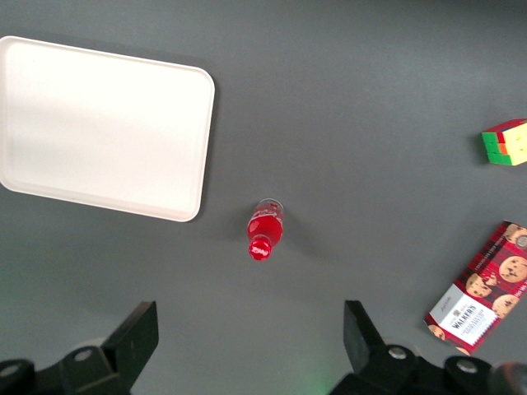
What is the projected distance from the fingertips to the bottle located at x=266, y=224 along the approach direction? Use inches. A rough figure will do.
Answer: Approx. 12 inches.
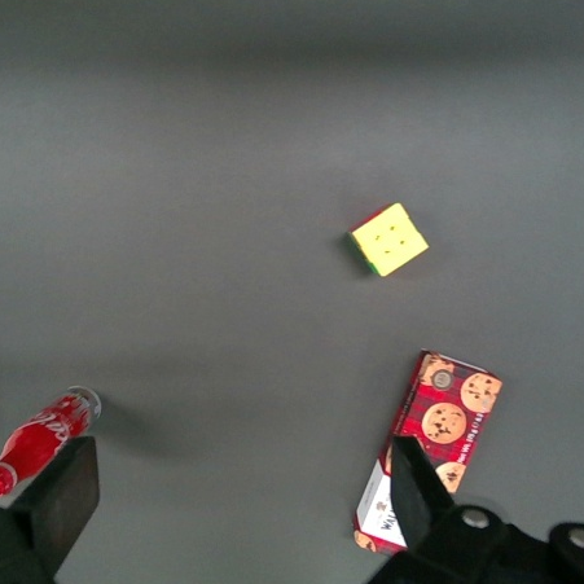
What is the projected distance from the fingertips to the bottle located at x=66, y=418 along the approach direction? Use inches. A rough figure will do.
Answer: Approx. 14 inches.
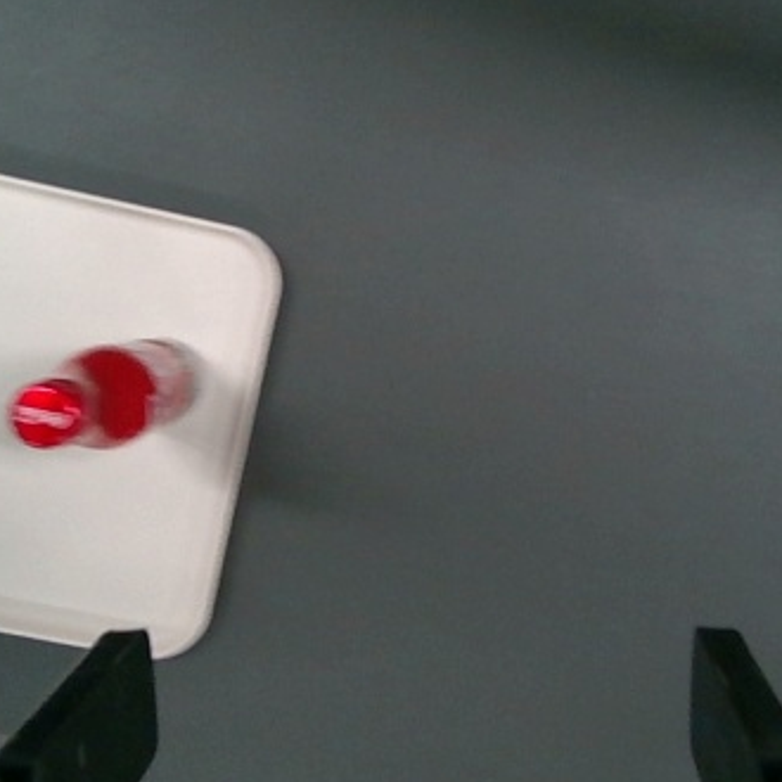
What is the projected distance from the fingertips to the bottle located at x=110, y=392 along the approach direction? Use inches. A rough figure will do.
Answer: Approx. 10 inches.
